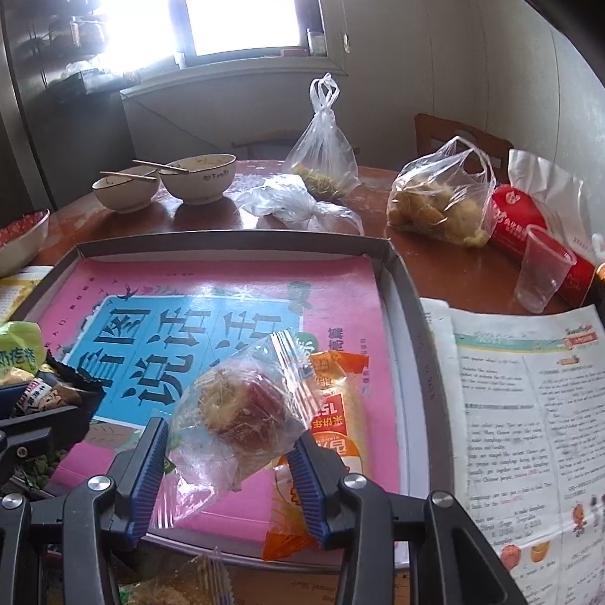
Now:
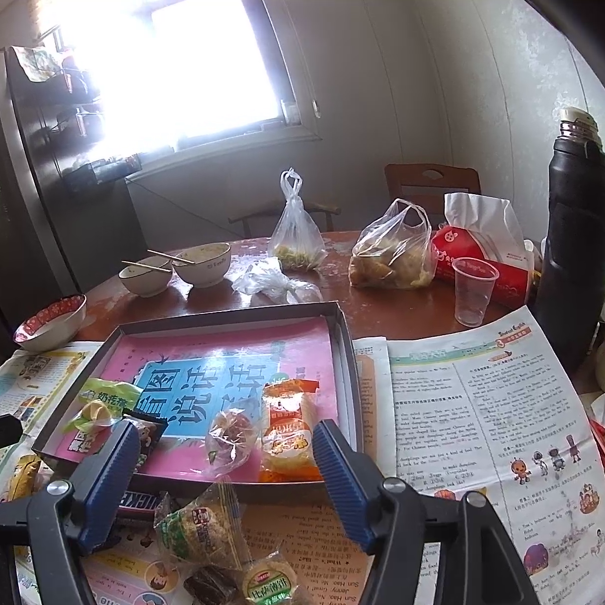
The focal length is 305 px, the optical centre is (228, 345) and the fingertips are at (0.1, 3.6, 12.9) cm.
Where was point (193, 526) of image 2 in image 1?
out of view
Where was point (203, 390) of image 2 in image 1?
[182, 348]
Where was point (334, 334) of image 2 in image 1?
[381, 284]
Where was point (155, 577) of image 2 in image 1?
out of view
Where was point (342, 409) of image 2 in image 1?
[399, 405]
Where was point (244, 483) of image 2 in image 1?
[241, 560]
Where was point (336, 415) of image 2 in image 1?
[394, 416]
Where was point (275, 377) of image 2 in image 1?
[298, 340]
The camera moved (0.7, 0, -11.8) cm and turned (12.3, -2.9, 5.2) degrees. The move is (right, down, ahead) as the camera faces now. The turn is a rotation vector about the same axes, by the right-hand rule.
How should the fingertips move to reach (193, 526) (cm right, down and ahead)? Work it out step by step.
In image 1: out of view, so can't triangulate
Estimated depth ≈ 16.7 cm
Right of the camera ≈ -2.2 cm
Down from the camera ≈ 11.4 cm
From the fingertips = (right, down, depth) - fingertips = (-2.2, 11.4, 16.7) - (0.1, 3.6, 12.9) = (-2.3, 7.8, 3.8) cm
Between the fingers? no
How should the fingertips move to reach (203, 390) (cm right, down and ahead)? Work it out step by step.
In image 1: (182, 348)
Lens distortion: small
Without the rotation = (182, 348) rotated by (-12.3, 2.9, -5.2) degrees = (200, 418)
Disparity in y = 418 - 390 = 28 px
Pixels from centre = 418 - 345 = 73 px
Depth = (focal length · move down - pixels from centre · move ahead) / disparity = (305 · 0 - 73 · (-11.8)) / 28 = (0 - (-861.4)) / 28 = 861.4 / 28 = 30.8 cm
Right of the camera = (x - centre x) · depth / focal length = (203 - 228) · 30.8 / 305 = -2.5 cm
Down from the camera = (y - centre y) · depth / focal length = (390 - 345) · 30.8 / 305 = 4.5 cm
From the fingertips = (right, down, depth) - fingertips = (-2.5, 4.5, 30.8) - (0.1, 3.6, 12.9) = (-2.6, 0.9, 17.9) cm
Between the fingers? no
